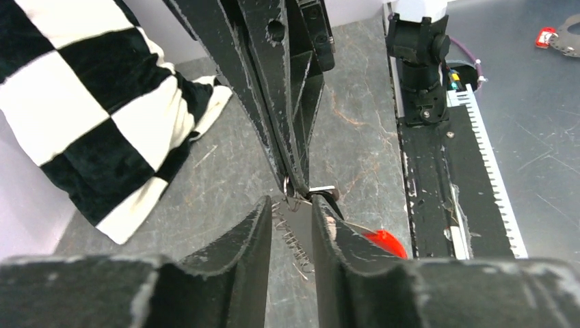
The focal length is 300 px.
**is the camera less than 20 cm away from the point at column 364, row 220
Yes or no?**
No.

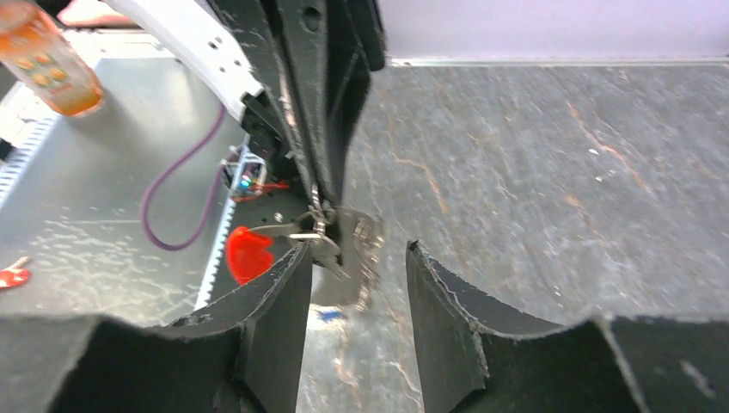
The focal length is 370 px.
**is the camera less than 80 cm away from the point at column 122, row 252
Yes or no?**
Yes.

